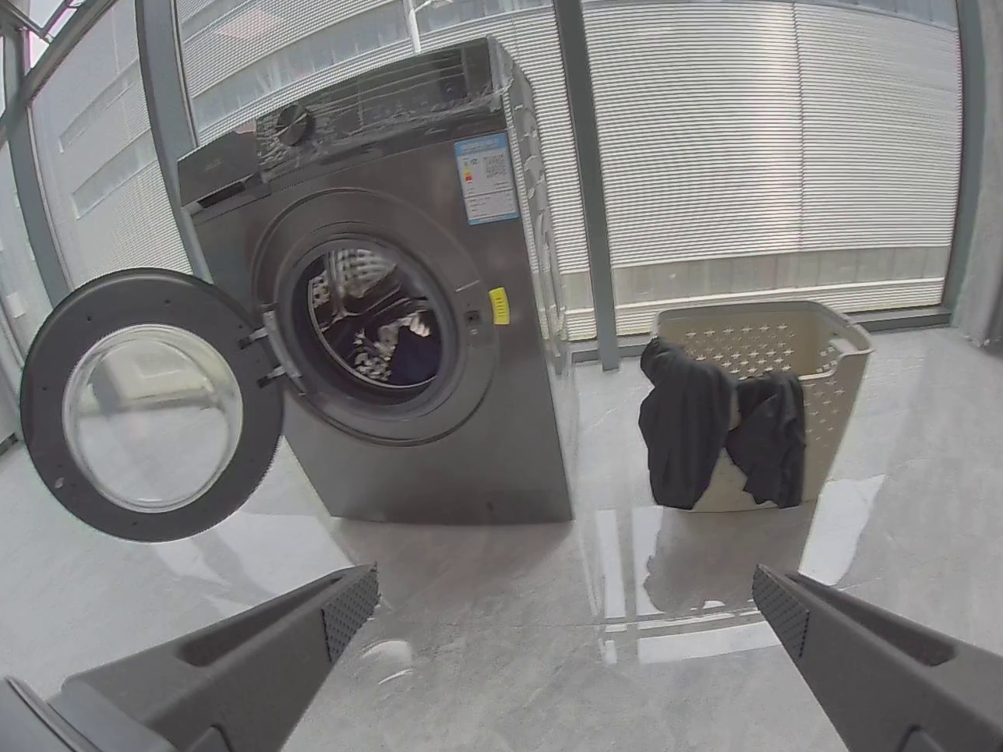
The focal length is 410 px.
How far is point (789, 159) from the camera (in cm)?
112.9
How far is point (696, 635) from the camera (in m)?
0.55
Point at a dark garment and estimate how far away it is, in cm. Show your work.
Location: (686, 411)
Opposite edges: (638, 422), (728, 425)
Size in the image = sqrt((728 - 638)**2 + (425 - 422)**2) = 90 px
True size ~ 14.2 cm
Depth = focal length * true size / size in the image = 410 * 14.2 / 90 = 64.7 cm
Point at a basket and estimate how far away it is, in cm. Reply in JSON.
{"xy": [806, 340], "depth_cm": 78.5}
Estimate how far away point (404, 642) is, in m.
0.60
